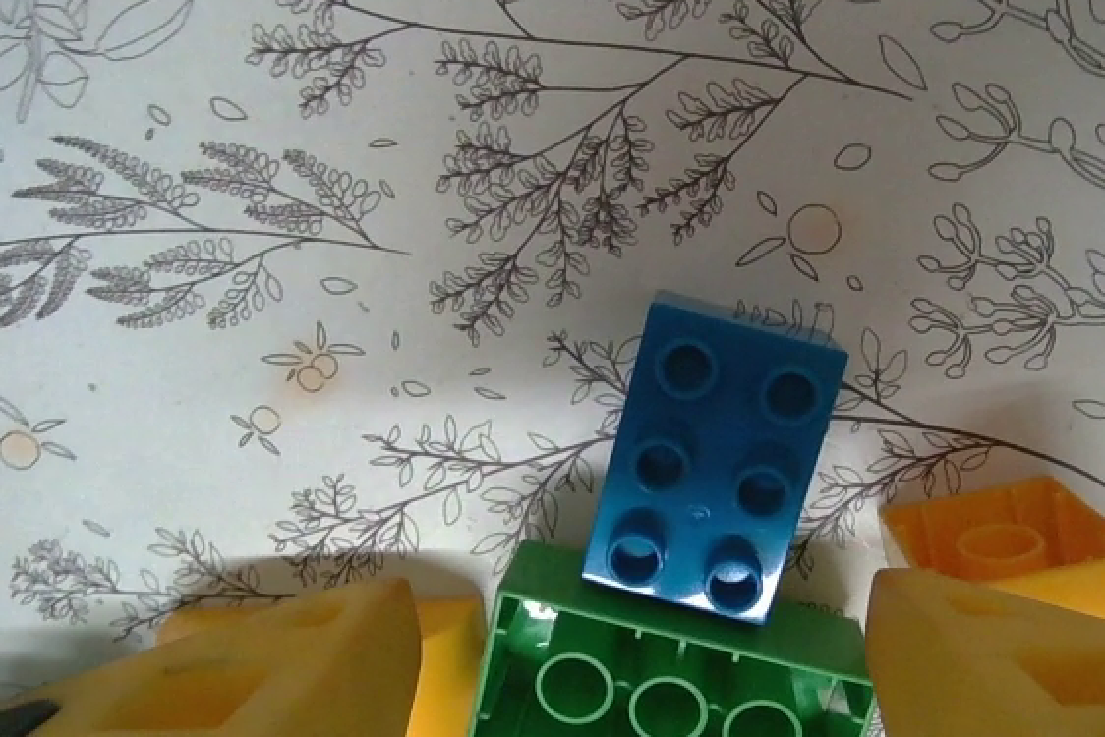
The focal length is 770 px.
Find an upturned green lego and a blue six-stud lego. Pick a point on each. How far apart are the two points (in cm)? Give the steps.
Upturned green lego: at (671, 710), depth ≈ 12.9 cm
Blue six-stud lego: at (718, 472), depth ≈ 12.1 cm
Difference across the image ≈ 4.2 cm
Depth difference = 12.9 − 12.1 = 0.8 cm
Straight-line distance = √(difference across the image² + depth difference²) = √(4.2² + 0.8²) = 4.3 cm
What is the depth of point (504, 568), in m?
0.148
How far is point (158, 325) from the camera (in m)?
0.145
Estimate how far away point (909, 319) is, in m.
0.135
